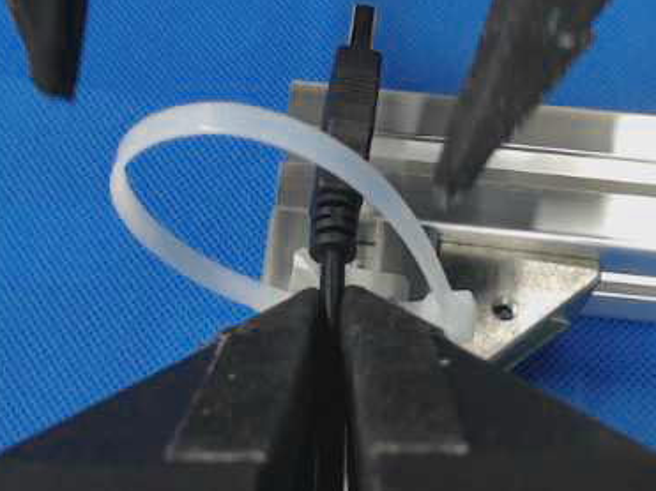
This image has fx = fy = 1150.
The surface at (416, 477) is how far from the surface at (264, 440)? 2 cm.
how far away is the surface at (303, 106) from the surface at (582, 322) 7 cm.
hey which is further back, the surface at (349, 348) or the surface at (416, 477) The surface at (349, 348).
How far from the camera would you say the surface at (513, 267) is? 20 cm.
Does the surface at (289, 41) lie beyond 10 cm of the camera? Yep.
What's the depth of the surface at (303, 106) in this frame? 21 cm.
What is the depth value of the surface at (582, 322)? 22 cm.
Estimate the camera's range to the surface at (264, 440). 10 cm.
